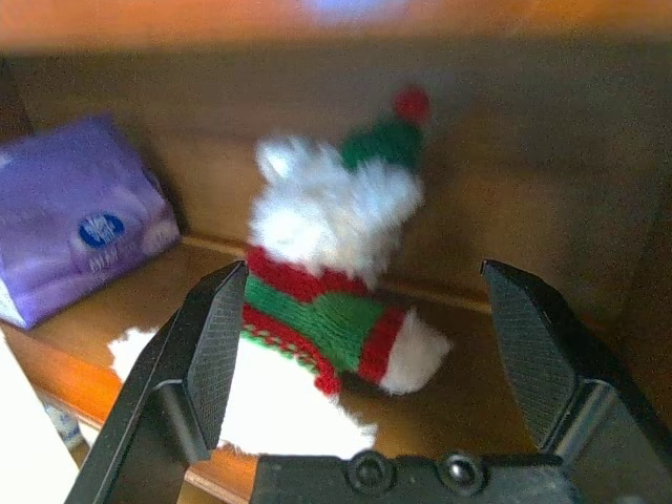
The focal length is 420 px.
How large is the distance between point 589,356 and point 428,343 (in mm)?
133

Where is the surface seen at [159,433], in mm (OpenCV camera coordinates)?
(-29, 31, 70)

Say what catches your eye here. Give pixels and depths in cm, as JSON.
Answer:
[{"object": "purple box", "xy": [83, 225], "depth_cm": 28.6}]

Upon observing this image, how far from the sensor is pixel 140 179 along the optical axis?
318 millimetres

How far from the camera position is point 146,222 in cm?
32.7

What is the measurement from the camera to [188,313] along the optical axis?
0.084 meters

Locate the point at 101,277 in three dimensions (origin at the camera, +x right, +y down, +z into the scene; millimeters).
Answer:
(-167, 19, 299)

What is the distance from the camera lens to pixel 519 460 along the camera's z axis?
6.4 cm

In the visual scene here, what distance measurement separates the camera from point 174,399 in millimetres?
71

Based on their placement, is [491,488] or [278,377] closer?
[491,488]

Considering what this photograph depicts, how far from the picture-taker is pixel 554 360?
7.6 cm

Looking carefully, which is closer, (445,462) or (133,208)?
(445,462)

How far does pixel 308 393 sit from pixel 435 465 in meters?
0.121

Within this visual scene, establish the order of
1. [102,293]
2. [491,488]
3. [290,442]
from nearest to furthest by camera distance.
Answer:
[491,488] → [290,442] → [102,293]

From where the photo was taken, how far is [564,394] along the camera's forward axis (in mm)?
72

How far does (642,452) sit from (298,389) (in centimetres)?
13.6

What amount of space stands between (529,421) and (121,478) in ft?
0.246

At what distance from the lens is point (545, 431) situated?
77mm
